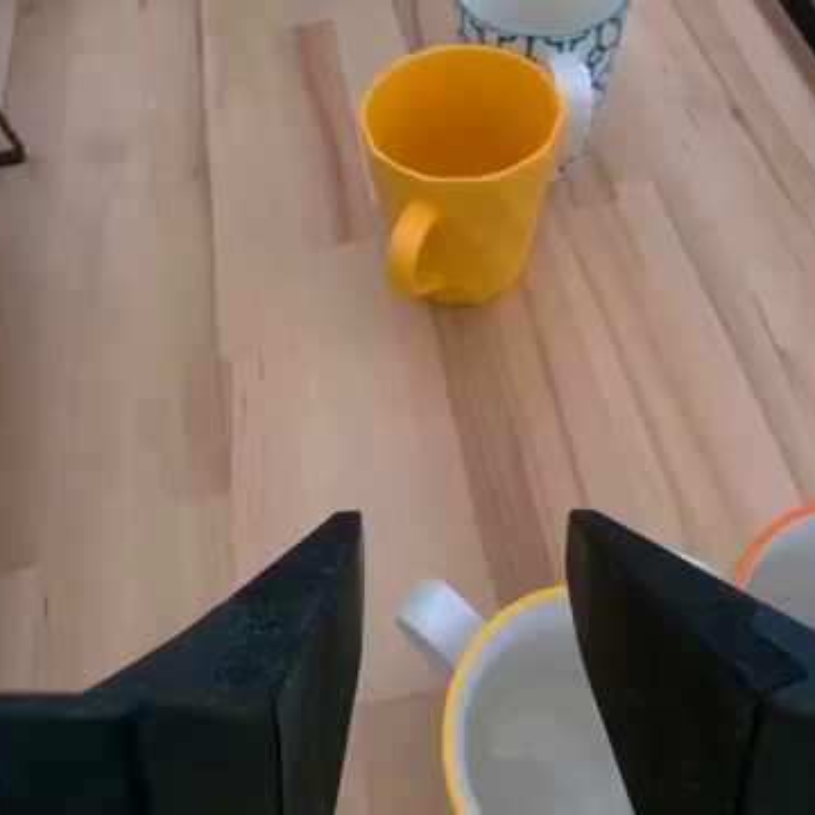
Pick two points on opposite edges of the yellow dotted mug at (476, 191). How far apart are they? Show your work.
Actual size ~ 12.1 cm
Edges: (476, 46), (476, 302)
Size in the image = 302 - 46 = 256 px
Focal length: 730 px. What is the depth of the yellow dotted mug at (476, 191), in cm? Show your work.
Depth = focal length * actual size / size in the image = 730 * 12.1 / 256 = 34.5 cm
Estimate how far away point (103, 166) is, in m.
0.462
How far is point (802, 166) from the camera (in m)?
0.427
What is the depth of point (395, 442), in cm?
35.9
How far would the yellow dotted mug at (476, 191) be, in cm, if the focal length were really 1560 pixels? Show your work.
Depth = focal length * actual size / size in the image = 1560 * 12.1 / 256 = 73.7 cm
